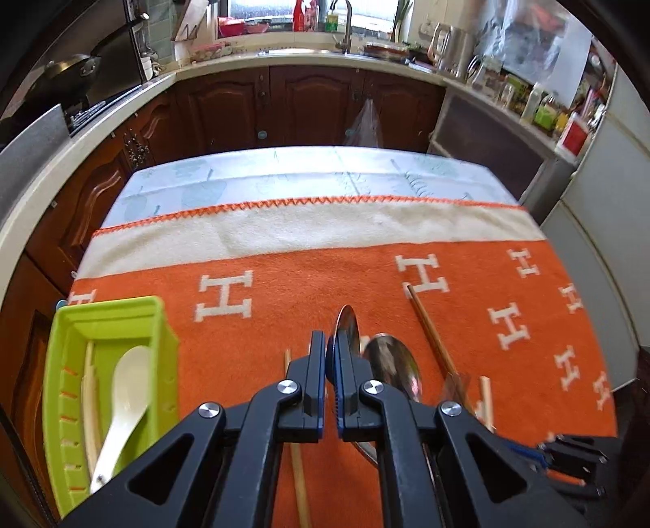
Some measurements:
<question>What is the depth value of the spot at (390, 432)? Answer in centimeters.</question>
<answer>5.8 centimeters</answer>
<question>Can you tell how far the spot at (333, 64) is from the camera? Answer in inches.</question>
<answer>26.6 inches</answer>
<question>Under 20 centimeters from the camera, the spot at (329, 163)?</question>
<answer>No</answer>
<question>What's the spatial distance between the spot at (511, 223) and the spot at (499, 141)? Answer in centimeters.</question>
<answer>57.5 centimeters</answer>
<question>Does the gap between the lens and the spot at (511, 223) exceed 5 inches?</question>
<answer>Yes</answer>
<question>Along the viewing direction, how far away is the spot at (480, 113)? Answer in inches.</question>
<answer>24.8 inches</answer>
